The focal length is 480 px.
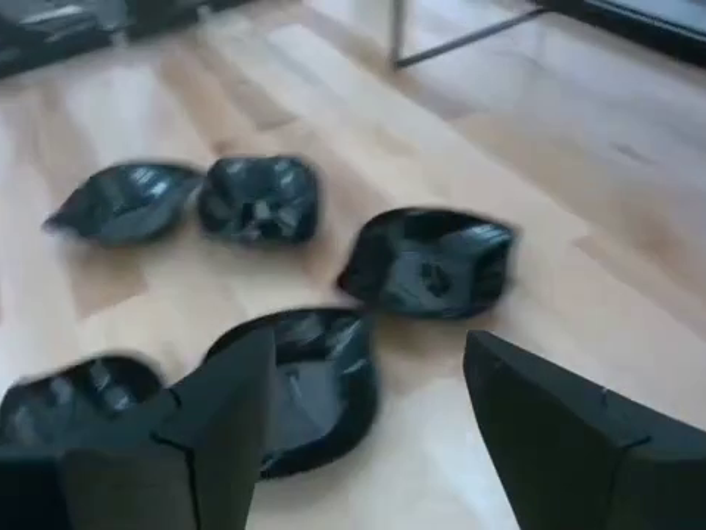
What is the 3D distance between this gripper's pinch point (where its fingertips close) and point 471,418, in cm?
14.8

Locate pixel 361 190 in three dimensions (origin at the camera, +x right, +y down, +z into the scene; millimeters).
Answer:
(5, -55, 355)

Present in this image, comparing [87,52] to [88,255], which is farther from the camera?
[87,52]

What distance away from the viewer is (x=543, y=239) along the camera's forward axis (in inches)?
12.30

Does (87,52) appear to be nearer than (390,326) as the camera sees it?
No

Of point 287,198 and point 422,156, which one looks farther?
point 422,156

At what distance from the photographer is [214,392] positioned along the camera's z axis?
0.236 ft

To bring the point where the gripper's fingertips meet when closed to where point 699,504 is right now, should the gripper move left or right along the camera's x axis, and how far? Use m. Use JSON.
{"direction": "right", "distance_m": 0.031}

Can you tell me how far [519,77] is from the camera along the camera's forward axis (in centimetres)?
45.5

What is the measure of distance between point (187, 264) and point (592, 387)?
27.8 cm

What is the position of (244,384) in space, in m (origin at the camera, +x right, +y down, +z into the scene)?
(-0.018, 0.020, 0.079)

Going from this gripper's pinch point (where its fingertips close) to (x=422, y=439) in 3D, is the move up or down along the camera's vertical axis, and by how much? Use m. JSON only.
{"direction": "down", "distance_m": 0.065}

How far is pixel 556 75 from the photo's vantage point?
452mm

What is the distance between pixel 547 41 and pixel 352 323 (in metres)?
0.42

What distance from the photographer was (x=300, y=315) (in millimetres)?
238

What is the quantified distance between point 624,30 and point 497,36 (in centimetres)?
12.6

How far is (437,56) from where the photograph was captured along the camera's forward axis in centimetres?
49.5

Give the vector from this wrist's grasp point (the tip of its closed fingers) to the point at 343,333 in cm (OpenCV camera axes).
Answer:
(-0.9, 1.4, 12.1)

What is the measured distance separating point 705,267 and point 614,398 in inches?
10.83

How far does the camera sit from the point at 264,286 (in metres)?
0.30

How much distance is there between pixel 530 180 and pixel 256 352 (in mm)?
310

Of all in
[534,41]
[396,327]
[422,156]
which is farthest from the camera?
[534,41]

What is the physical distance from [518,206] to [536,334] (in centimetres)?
10.5

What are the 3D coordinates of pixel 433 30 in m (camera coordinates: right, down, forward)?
(0.090, -0.265, 0.542)

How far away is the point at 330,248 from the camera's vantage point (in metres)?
0.32

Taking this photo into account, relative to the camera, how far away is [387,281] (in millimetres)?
269

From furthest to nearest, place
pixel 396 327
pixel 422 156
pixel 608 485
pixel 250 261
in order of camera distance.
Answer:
pixel 422 156 > pixel 250 261 > pixel 396 327 > pixel 608 485
